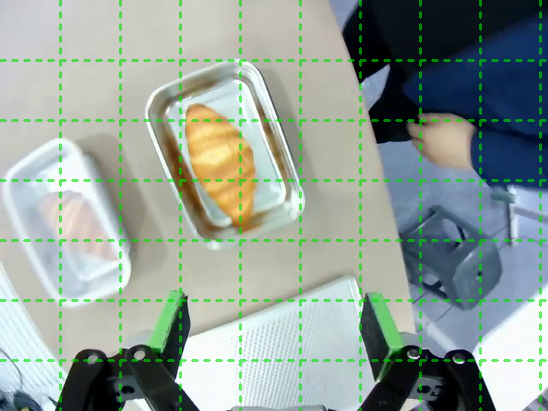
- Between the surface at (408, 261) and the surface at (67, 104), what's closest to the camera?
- the surface at (67, 104)
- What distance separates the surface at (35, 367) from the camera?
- 516 mm
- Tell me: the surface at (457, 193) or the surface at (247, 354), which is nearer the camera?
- the surface at (247, 354)
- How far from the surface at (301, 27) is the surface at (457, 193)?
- 1441 mm
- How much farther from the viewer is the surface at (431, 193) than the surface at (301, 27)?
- 1070 mm
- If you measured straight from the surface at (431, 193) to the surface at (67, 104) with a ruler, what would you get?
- 1518 mm
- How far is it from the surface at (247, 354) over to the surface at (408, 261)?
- 1175 mm
